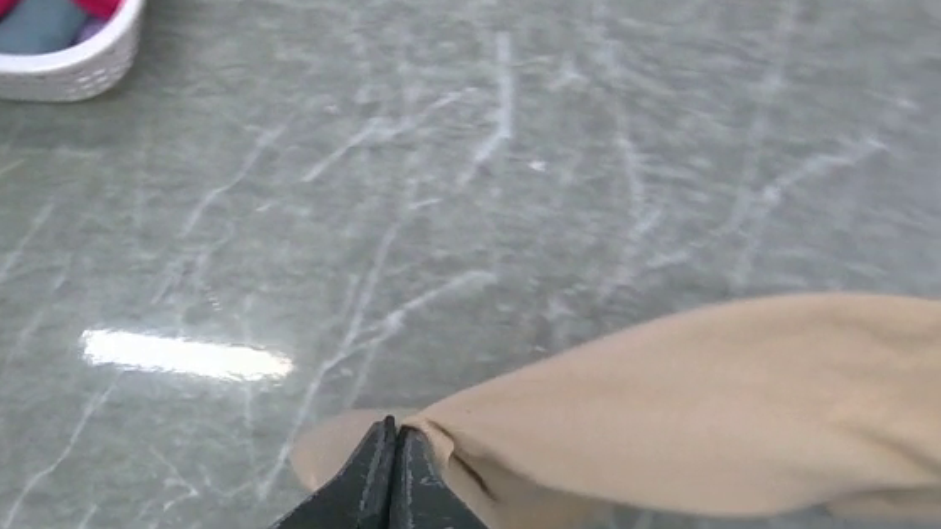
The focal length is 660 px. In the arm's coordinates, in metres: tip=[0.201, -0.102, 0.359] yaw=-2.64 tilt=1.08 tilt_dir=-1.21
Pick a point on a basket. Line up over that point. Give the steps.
Basket: pixel (75, 74)
Spot straight below the gripper: (300, 468)
Offset right in the image ≈ -0.163 m
Offset up in the image ≈ 0.256 m
Image right, in the arm's axes = (cos(yaw), sin(yaw)) = (cos(-2.64), sin(-2.64)) = (-0.877, -0.481)
Image up, in the arm's axes = (-sin(yaw), cos(yaw)) = (0.481, -0.877)
Move = offset right × image right + offset up × image up = -0.163 × (-0.877, -0.481) + 0.256 × (0.481, -0.877) = (0.266, -0.146) m
Target = tip + move = (0.201, -0.102) + (0.266, -0.146) = (0.467, -0.248) m
Length of the move = √(0.266² + (-0.146)²) = 0.303 m
Lined up already (within 0.02 m)? 0.303 ≥ 0.02, so no
